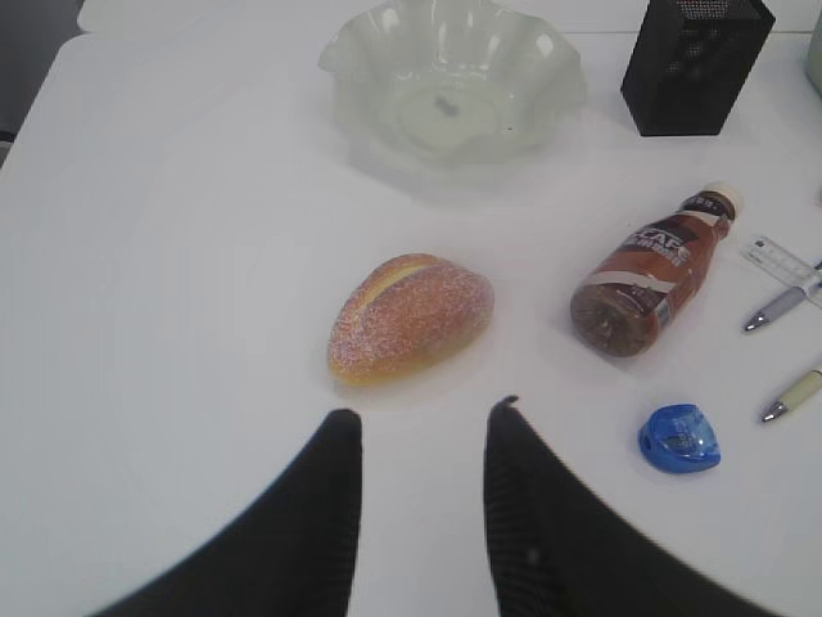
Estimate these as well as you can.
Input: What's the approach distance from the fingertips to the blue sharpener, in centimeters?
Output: Roughly 20.9 centimeters ahead of the tips.
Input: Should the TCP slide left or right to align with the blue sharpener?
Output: Hmm, right.
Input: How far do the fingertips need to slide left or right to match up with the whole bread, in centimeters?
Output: Should be 0.6 centimeters left.
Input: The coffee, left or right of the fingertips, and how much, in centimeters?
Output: 14.4 centimeters right to line up with the coffee.
